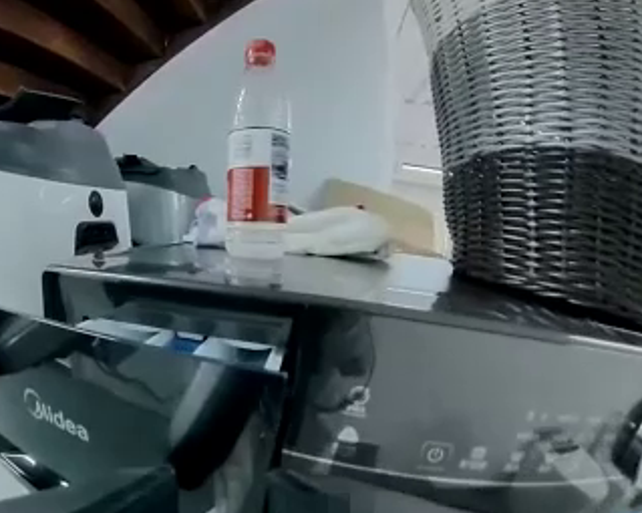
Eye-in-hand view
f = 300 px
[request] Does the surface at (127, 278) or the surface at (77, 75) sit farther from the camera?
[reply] surface at (77, 75)
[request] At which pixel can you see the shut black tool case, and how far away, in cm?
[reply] not found
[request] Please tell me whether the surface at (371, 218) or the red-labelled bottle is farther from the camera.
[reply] surface at (371, 218)
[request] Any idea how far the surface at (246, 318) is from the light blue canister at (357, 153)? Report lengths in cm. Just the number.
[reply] not found
